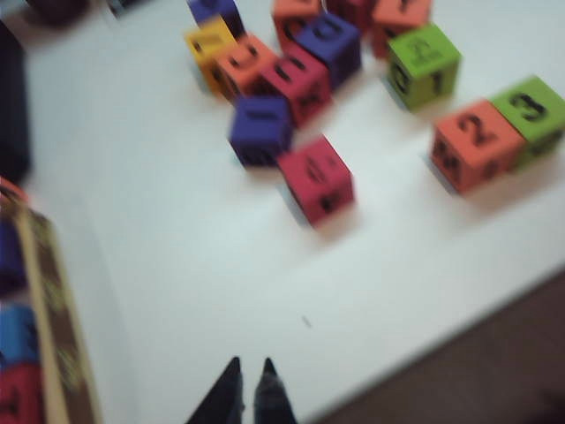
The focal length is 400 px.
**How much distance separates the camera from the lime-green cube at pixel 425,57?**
~38 cm.

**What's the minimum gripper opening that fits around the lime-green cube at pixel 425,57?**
~7 cm.

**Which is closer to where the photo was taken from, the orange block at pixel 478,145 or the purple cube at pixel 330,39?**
The orange block.

